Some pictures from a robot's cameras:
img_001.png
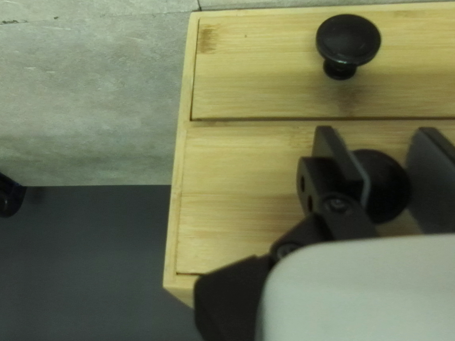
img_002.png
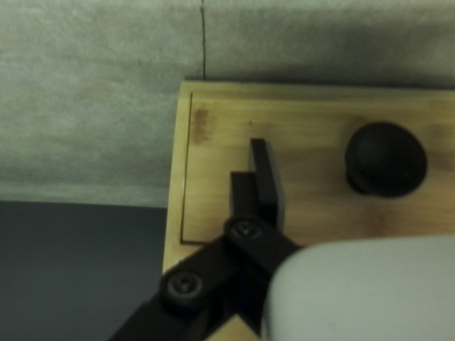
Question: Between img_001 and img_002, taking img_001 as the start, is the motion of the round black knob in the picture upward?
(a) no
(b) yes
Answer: a

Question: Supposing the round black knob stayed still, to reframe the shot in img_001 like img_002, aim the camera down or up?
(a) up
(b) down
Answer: a

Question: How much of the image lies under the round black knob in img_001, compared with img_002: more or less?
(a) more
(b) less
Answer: a

